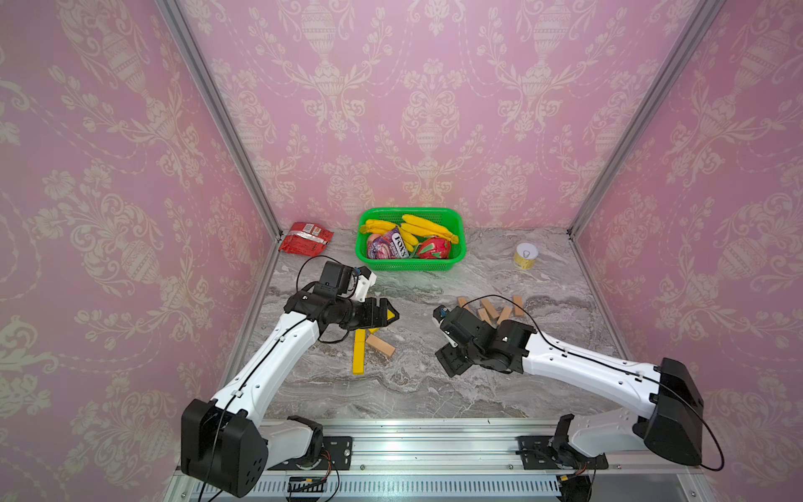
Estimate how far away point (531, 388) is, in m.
0.854
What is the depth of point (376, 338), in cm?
93.3
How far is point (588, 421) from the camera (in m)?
0.608
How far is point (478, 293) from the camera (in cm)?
104.9
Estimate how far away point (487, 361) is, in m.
0.557
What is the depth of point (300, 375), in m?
0.881
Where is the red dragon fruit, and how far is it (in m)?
(438, 248), 1.059 m
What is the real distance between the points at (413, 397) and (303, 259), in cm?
63.0
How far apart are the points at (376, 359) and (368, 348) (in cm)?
4.3
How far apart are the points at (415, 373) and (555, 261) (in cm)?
66.6
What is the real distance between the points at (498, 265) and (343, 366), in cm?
63.5
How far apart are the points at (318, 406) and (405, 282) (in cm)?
46.3
